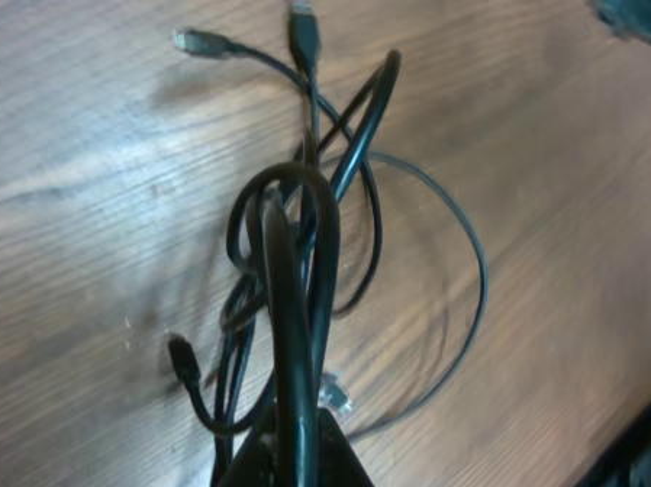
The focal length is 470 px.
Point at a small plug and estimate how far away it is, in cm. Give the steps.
Position in the image: (205, 44)
Endpoints: (174, 39), (234, 49)
Size in the image = √((234 - 174)² + (49 - 39)²) = 61 px
Actual size ≈ 3.2 cm
Depth = focal length · actual size / size in the image = 470 · 3.2 / 61 = 24.7 cm
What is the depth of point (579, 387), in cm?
37.3
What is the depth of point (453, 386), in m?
0.322
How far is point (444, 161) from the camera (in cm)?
32.2
